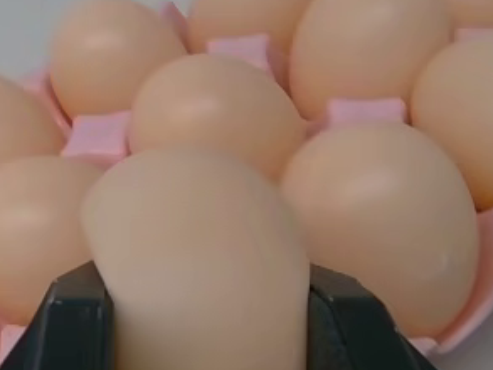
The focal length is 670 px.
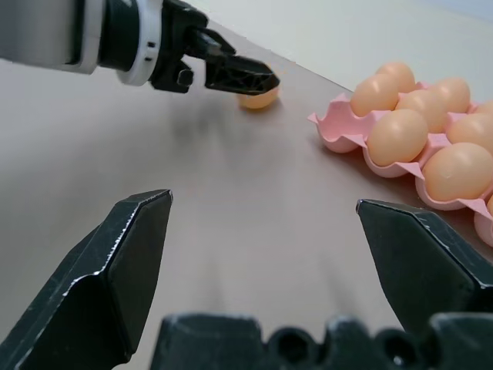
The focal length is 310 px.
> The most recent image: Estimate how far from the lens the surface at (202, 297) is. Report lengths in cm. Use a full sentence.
The depth of the surface at (202, 297) is 18.3 cm.
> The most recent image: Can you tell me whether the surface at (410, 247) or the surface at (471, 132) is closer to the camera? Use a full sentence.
Comparing the surface at (410, 247) with the surface at (471, 132), the nearer to the camera is the surface at (410, 247).
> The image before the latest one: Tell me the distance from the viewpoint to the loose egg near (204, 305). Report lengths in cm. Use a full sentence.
The camera sees the loose egg near (204, 305) at a depth of 8.1 cm.
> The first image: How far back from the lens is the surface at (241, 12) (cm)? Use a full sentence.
The distance between the lens and the surface at (241, 12) is 20.0 cm.
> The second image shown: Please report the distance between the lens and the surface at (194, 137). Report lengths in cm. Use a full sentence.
Looking through the camera, the surface at (194, 137) is about 28.3 cm away.
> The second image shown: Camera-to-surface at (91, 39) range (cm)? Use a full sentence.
The surface at (91, 39) is at a depth of 18.3 cm.
